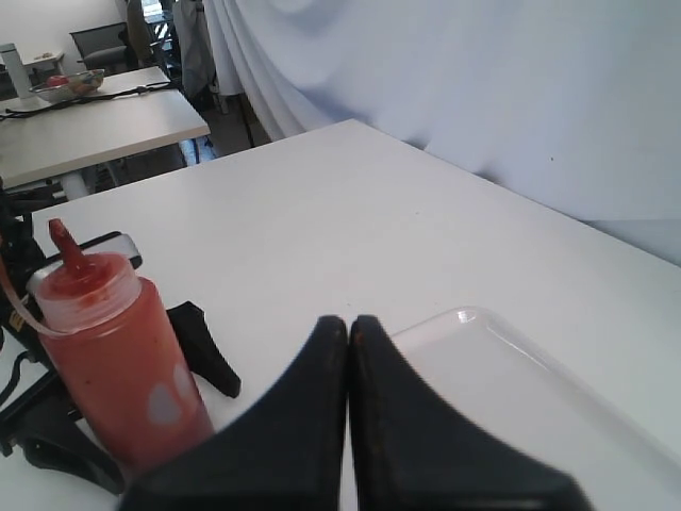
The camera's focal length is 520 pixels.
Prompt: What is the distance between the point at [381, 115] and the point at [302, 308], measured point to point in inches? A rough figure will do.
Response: roughly 21 inches

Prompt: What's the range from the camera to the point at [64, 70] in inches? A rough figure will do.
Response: roughly 153 inches

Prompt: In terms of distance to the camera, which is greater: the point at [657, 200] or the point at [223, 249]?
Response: the point at [223, 249]

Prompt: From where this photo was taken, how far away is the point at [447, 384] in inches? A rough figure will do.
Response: roughly 16 inches

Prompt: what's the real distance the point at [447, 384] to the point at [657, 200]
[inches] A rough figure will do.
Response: roughly 11 inches

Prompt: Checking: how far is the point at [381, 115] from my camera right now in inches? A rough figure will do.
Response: roughly 38 inches

